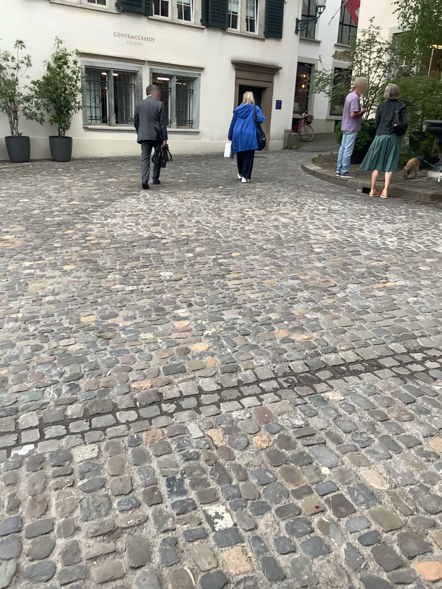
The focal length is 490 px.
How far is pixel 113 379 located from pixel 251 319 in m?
1.08

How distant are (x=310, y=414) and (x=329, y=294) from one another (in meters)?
1.58

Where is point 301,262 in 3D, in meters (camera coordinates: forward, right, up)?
(4.48, 0.74, 0.23)

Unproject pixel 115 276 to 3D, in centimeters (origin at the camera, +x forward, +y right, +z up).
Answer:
(409, -87, 10)

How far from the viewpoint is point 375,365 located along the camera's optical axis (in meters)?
2.77

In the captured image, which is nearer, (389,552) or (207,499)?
(389,552)

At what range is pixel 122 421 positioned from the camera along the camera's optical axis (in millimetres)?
2271

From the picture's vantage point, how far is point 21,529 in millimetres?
1664

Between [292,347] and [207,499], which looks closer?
[207,499]

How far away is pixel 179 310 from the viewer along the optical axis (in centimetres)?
343

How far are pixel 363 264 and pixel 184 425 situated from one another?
9.05 ft

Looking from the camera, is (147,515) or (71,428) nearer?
(147,515)

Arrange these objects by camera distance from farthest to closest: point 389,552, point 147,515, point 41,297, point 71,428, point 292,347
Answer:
point 41,297 > point 292,347 > point 71,428 > point 147,515 > point 389,552

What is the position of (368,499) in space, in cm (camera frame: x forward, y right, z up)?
(179, 54, -77)

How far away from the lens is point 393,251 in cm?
484

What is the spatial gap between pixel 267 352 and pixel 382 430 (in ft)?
2.87

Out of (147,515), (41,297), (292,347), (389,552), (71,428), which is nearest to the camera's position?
(389,552)

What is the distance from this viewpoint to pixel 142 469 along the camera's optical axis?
1956mm

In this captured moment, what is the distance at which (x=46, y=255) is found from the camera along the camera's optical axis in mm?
4586

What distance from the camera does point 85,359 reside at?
280 cm

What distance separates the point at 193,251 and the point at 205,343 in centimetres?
195

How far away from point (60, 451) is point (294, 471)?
38.4 inches

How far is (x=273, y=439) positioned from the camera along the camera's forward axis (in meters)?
2.14
